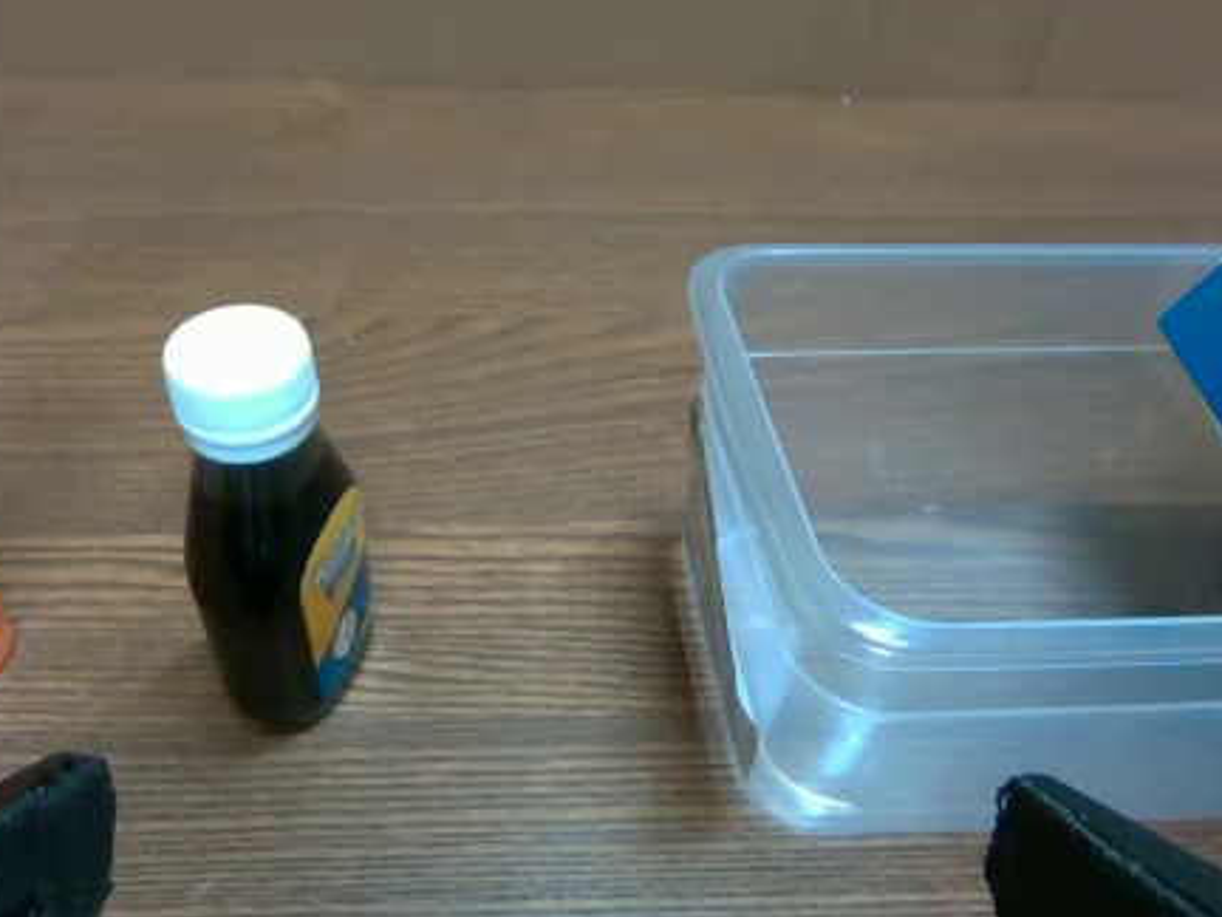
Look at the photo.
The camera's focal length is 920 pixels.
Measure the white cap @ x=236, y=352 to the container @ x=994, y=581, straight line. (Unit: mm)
243 mm
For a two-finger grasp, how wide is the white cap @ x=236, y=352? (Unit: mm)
28 mm
